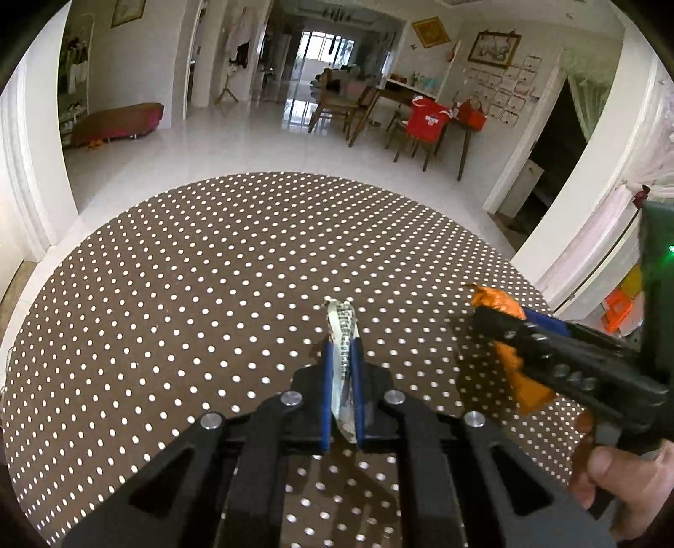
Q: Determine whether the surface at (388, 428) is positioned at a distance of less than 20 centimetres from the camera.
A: yes
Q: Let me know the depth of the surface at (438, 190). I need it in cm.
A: 244.3 centimetres
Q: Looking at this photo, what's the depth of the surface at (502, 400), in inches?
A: 6.9 inches
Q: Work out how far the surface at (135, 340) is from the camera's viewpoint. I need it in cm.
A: 13.9 centimetres
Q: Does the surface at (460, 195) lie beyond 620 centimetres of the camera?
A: no
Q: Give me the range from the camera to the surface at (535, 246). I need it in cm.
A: 148.2 centimetres
